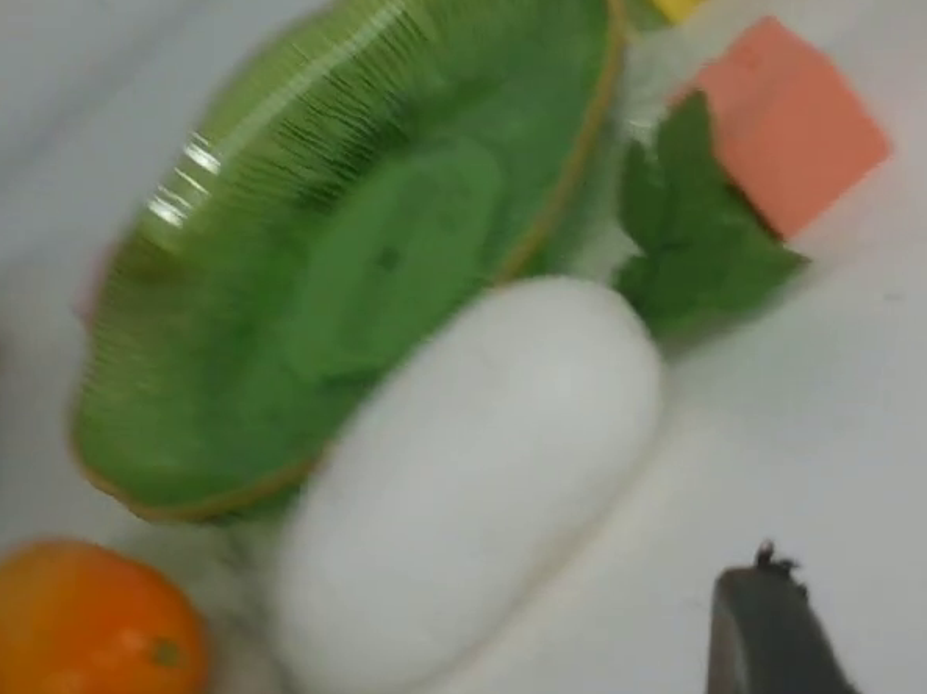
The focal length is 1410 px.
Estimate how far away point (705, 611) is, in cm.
32.0
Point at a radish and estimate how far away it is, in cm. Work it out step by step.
Position in the image: (466, 483)
Opposite edges: (288, 677), (627, 305)
Apparent span = √((627 - 288)² + (677 - 305)²) = 503 px
Real span ≈ 13.2 cm
Depth = focal length · real span / apparent span = 1410 · 13.2 / 503 = 37.0 cm
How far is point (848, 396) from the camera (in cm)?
32.7
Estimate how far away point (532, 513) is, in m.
0.345
